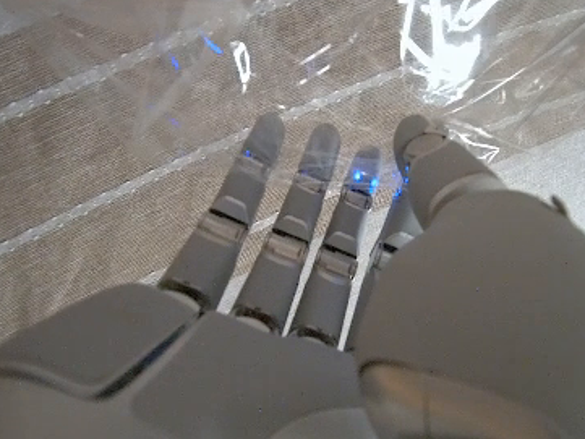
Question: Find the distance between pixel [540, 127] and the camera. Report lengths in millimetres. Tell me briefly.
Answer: Approximately 519mm.

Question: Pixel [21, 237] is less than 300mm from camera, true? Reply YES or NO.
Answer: NO

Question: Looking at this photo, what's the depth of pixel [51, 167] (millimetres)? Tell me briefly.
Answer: About 433mm.

